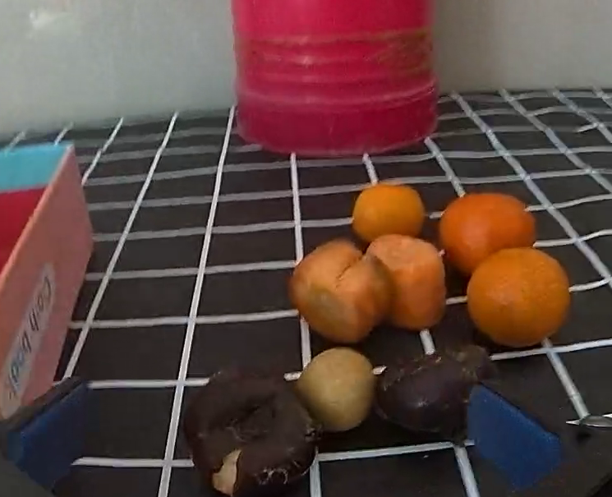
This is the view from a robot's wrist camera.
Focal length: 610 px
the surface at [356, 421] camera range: 7 in
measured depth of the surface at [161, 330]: 9 in
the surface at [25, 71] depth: 19 in
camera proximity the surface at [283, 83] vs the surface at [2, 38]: the surface at [283, 83]
